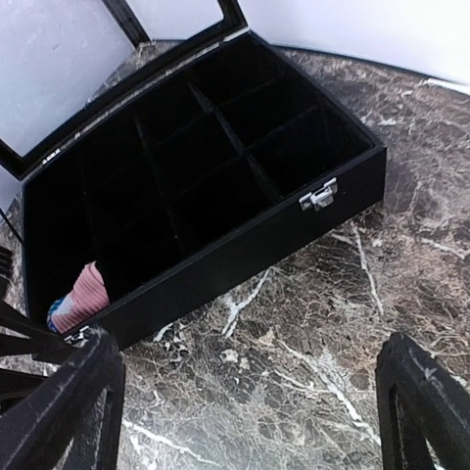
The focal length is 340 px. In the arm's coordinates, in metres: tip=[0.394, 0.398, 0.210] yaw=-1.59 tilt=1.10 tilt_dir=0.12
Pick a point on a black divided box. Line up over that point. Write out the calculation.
Black divided box: pixel (209, 175)
Going straight down, the gripper lands at: (318, 381)
Offset right in the image ≈ -0.078 m
Offset up in the image ≈ 0.172 m
Image right, in the arm's axes = (cos(yaw), sin(yaw)) = (cos(-1.59), sin(-1.59)) = (-0.019, -1.000)
Image up, in the arm's axes = (-sin(yaw), cos(yaw)) = (1.000, -0.019)
Move = offset right × image right + offset up × image up = -0.078 × (-0.019, -1.000) + 0.172 × (1.000, -0.019) = (0.173, 0.075) m
Goal = tip + move = (0.394, 0.398) + (0.173, 0.075) = (0.567, 0.473) m
Distance to move = √(0.173² + 0.075²) = 0.189 m
Already lined up (within 0.02 m)? 0.189 ≥ 0.02, so no
